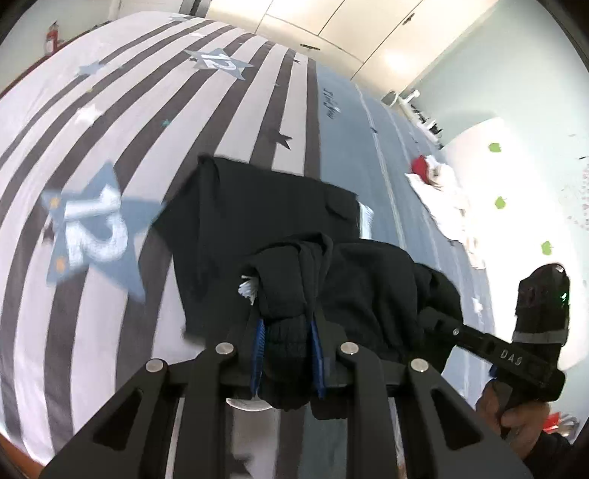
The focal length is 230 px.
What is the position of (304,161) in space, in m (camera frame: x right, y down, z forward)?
(0.020, -0.150, 0.433)

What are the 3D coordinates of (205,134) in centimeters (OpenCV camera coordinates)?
(-14.7, -17.5, 34.3)

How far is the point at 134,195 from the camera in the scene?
0.25 m

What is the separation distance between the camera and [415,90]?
1281 mm

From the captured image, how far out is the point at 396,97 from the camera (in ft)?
4.42

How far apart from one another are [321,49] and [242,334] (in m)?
1.73

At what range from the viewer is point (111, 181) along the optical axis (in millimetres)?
236

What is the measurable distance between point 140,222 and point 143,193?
0.140ft

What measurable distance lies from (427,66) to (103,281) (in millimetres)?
2050

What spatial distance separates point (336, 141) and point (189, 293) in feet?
1.57

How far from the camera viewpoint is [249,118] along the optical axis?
41.3 centimetres

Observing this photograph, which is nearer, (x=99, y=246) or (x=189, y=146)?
(x=99, y=246)

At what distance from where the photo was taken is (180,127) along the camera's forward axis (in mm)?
326

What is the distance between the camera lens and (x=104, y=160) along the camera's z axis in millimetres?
240

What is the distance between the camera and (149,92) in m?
0.32

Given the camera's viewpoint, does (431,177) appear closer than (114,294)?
No

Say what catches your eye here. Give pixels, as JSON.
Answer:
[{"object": "bed", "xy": [105, 126]}]

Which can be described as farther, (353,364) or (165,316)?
(165,316)
